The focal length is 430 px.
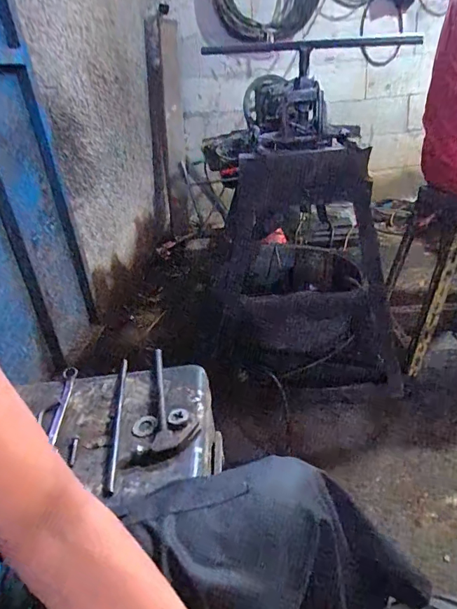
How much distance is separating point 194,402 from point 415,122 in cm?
225.3

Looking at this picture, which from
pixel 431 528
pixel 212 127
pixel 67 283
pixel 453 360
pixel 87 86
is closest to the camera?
pixel 431 528

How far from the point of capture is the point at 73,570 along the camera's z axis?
34.9 cm

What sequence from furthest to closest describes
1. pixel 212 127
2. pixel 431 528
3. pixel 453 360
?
pixel 212 127
pixel 453 360
pixel 431 528

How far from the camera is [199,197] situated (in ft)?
9.108

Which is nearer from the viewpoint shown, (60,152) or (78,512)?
(78,512)

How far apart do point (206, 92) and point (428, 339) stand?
6.795 ft

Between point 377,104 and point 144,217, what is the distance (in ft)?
4.892

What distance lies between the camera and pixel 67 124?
1.631 metres

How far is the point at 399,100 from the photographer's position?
7.561 feet

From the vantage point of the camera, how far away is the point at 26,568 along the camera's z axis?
34.8 centimetres

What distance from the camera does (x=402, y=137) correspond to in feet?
8.045

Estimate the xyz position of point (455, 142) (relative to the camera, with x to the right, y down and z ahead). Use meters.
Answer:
(0.684, -0.488, 1.298)

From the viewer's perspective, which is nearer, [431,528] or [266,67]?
[431,528]

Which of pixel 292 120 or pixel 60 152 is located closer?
pixel 292 120

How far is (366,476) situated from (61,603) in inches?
32.78

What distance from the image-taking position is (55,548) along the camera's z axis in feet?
1.136

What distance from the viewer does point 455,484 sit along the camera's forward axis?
39.49 inches

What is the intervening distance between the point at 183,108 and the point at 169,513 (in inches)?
105.64

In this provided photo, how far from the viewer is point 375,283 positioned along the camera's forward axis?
1.315 meters

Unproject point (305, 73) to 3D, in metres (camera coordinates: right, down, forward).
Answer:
(0.177, -0.533, 0.993)

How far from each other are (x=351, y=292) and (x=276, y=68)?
1.556m

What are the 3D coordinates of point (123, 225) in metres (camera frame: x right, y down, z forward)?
(-0.515, -0.388, 2.123)
